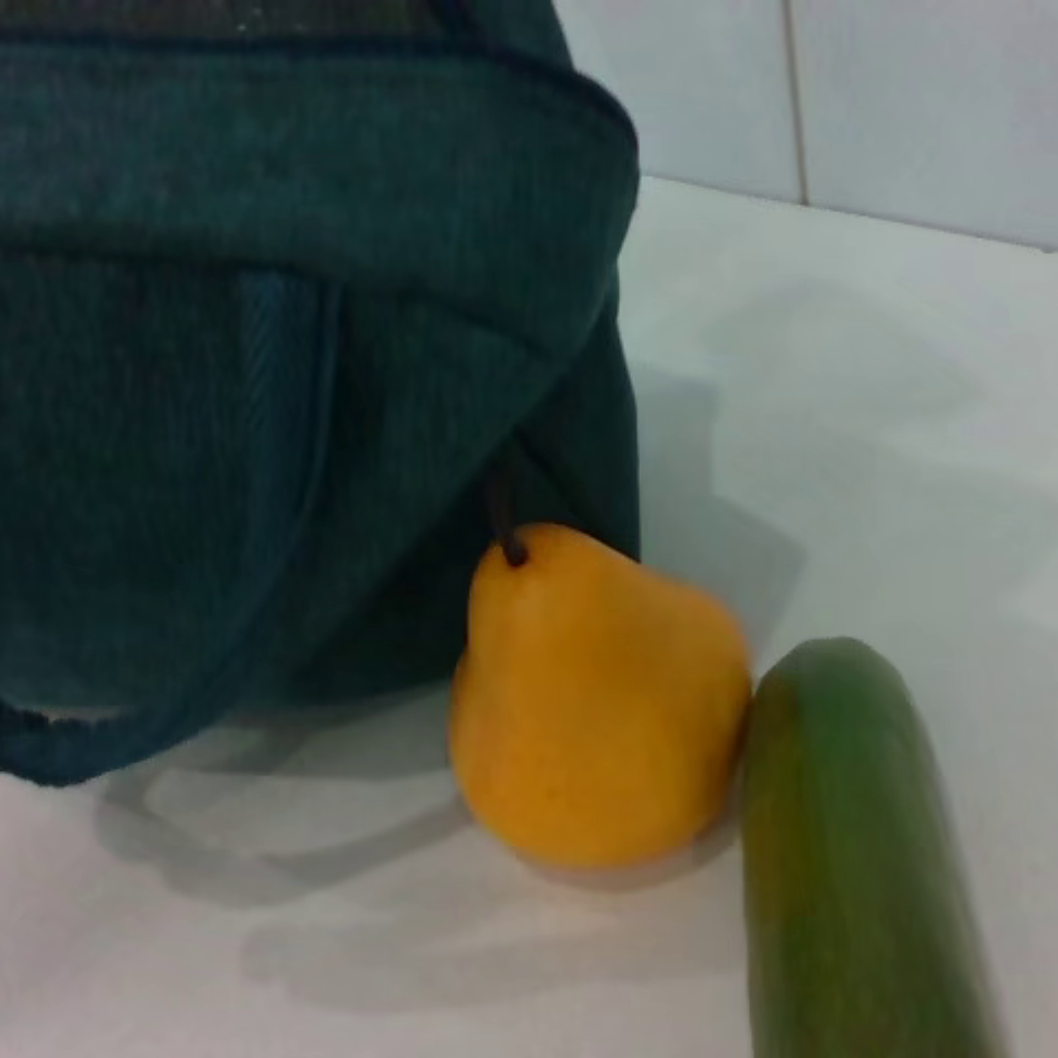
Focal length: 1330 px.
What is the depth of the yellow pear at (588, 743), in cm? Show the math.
Actual size ≈ 6.8 cm
Edge pixels: (561, 865), (629, 561)
Size in the image = √((629 − 561)² + (865 − 561)²) = 312 px
Distance from the camera = focal length × actual size ÷ size in the image = 1330 × 6.8 ÷ 312 = 29.0 cm
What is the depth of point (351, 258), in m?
0.226
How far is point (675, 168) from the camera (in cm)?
58.8
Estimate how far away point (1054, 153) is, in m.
0.461
